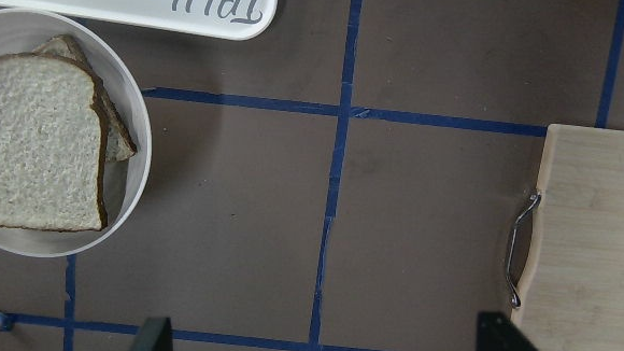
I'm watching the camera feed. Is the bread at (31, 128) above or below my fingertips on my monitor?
above
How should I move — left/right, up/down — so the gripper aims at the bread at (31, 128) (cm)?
left: 21.6 and up: 4.4
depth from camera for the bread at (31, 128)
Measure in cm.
40.2
